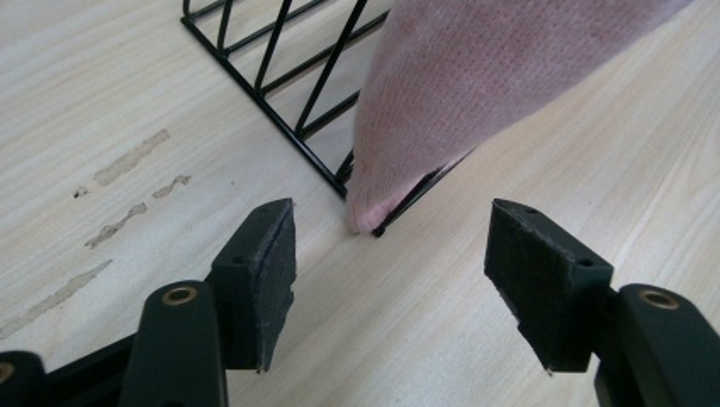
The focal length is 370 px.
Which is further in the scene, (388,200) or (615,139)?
(615,139)

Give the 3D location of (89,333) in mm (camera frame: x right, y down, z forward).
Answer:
(-112, 54, 151)

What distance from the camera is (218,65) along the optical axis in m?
0.201

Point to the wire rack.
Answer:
[281,102]

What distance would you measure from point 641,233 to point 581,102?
85 millimetres

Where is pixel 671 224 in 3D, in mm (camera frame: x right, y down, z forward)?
(177, 12, 208)

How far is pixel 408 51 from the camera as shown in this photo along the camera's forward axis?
0.093 metres

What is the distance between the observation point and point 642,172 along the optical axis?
217 millimetres

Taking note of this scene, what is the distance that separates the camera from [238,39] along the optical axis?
8.20 inches

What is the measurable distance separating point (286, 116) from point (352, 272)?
0.294 feet

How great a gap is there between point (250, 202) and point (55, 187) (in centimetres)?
8.8

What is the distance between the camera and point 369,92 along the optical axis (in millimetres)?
111

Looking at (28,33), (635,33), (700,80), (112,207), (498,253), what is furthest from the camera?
(700,80)

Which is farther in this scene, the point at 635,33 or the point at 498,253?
the point at 498,253

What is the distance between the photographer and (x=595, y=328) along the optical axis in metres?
0.075

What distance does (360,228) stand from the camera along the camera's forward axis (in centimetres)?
17.1

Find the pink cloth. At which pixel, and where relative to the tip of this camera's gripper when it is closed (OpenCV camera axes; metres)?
[476,94], offset (0.018, -0.034, -0.025)

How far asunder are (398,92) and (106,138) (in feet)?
0.510

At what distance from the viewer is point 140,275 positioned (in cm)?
16.1
